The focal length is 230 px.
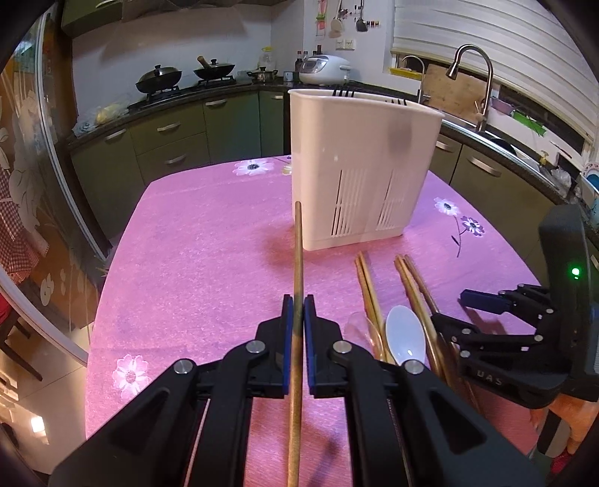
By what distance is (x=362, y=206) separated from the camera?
21.8cm

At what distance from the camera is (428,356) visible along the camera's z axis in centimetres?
15.9

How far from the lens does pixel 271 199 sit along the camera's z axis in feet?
1.05

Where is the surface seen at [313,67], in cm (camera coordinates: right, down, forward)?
(9.5, -102.7, 103.9)

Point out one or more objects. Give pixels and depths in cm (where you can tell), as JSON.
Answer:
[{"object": "white slotted utensil holder", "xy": [359, 169], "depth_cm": 18.5}, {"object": "sink faucet", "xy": [488, 76]}, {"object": "single wooden chopstick", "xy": [298, 255]}, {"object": "pink flowered tablecloth", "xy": [194, 243], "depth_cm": 25.4}, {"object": "glass door", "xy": [26, 169]}]

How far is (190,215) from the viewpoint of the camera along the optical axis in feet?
0.96

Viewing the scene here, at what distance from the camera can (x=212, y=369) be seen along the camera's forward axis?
0.07 meters

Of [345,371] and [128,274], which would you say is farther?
[128,274]

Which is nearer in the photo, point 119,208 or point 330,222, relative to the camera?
point 330,222

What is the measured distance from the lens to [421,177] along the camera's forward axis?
207mm

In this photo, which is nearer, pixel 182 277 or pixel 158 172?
pixel 182 277

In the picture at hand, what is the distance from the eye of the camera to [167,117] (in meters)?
1.03

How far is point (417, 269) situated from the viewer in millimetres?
231

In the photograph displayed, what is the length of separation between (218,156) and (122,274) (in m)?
1.40

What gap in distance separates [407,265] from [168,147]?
141.9 centimetres

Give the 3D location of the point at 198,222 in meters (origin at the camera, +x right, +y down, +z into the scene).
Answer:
(-0.130, -0.030, 0.283)

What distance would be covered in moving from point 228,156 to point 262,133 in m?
0.29

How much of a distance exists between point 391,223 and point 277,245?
13.1 cm
